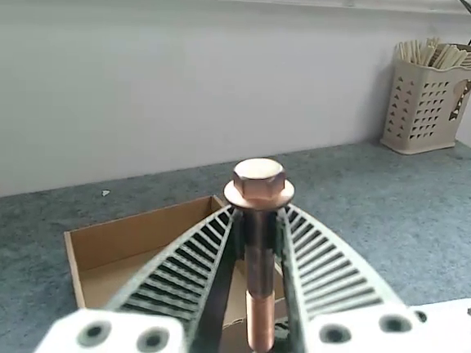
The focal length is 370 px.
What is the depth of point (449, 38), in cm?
70.8
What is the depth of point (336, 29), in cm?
58.0
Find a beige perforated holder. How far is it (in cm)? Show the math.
Position in the image: (429, 97)
Edge pixels: (421, 152), (436, 70)
Span in the image = √((436 − 421)² + (152 − 70)²) = 83 px
Real span ≈ 15.7 cm
Depth = focal length × real span / span in the image = 370 × 15.7 / 83 = 70.0 cm
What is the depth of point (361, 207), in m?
0.51
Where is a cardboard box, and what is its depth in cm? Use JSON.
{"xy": [108, 251], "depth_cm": 36.2}
